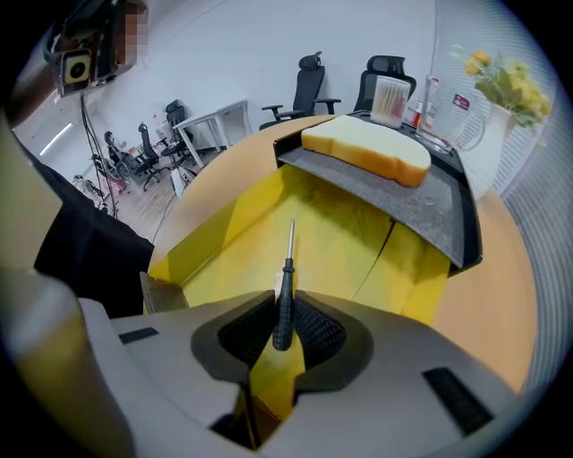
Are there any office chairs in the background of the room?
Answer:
Yes, there are.
How far back from the lens is pixel (294, 281)? [centimetres] Leave out the unit.
Answer:
12.4
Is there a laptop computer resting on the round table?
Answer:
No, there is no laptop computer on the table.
What depth does the camera see pixel (370, 300) at? [centimetres] Leave out the unit.
Answer:
10.4
Which one is farther, camera-wise: pixel (247, 151) or the container located at (223, 241)?
Answer:
pixel (247, 151)
Distance of pixel (192, 248) from the lens? [centimetres] Leave out the unit.
Answer:
12.1
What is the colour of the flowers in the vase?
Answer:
The flowers in the vase are yellow.
